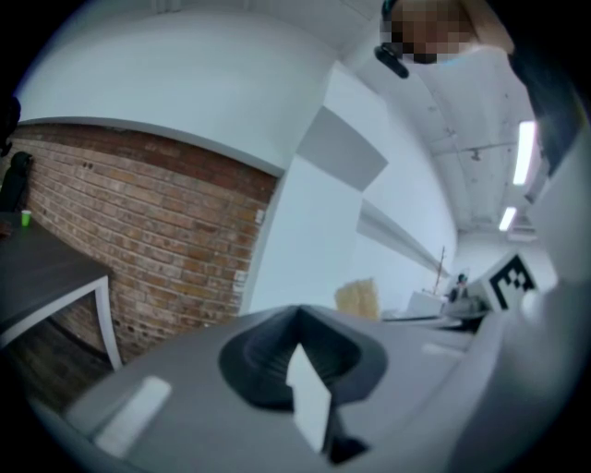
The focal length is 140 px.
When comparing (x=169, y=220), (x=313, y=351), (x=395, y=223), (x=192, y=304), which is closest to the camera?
(x=313, y=351)

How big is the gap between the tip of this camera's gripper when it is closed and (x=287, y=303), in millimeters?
469

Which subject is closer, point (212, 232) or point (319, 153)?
point (319, 153)

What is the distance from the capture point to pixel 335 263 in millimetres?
617

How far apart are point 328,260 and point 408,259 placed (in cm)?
140.3

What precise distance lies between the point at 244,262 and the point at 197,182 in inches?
17.11

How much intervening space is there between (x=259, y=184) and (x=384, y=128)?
2.372 ft

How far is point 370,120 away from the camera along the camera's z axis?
1.632 feet

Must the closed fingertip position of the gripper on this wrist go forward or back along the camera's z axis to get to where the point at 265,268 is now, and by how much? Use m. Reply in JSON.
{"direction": "forward", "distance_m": 0.379}

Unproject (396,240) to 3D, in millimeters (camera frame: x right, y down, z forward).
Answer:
(990, 40, 1203)

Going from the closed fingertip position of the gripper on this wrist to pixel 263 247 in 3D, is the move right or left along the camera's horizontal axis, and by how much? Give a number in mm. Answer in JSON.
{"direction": "left", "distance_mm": 129}

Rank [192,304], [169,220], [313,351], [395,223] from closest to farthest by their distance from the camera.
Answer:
[313,351] → [169,220] → [192,304] → [395,223]

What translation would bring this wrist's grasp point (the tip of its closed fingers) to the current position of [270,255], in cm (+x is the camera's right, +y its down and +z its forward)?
(-10.2, 1.5, 38.5)

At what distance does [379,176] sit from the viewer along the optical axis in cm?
81.8

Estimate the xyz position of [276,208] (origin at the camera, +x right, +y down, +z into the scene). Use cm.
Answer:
(-7.2, -10.5, 50.7)

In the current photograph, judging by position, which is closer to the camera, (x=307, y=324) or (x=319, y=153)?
(x=307, y=324)

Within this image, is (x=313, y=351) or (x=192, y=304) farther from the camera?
(x=192, y=304)

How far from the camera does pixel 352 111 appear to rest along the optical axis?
0.444 metres

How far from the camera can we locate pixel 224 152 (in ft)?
1.675

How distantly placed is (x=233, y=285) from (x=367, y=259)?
95.8 centimetres

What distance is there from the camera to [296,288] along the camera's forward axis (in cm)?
54.1

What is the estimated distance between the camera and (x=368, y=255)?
1021 millimetres

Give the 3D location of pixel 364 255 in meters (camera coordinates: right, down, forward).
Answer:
(0.520, 0.144, 0.997)

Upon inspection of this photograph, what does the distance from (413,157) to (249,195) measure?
173.6 cm

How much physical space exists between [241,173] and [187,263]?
0.488 metres

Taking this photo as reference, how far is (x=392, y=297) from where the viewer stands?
4.109 ft

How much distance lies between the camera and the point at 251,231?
64.7cm
